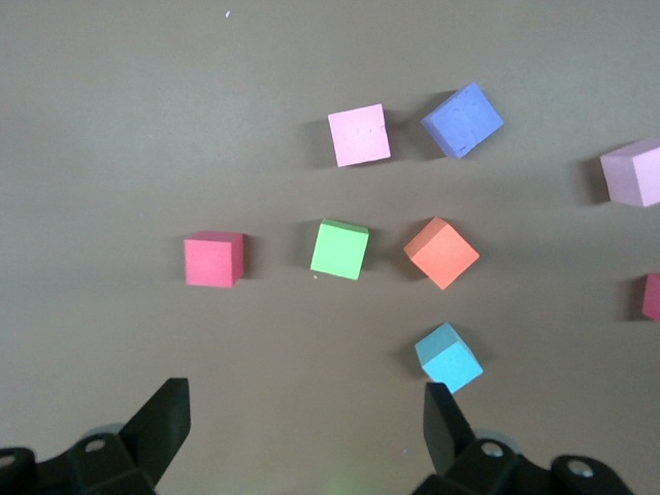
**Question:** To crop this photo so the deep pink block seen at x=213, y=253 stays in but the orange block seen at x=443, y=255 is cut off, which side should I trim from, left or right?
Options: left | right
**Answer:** right

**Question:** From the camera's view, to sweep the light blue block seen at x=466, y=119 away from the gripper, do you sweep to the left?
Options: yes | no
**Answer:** no

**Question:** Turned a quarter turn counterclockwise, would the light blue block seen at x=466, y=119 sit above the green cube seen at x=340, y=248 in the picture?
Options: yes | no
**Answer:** yes

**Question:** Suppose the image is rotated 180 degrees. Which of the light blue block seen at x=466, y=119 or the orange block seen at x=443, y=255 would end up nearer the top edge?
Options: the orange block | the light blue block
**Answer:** the orange block

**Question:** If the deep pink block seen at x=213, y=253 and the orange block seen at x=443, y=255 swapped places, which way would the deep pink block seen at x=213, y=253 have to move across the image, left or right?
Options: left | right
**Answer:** right

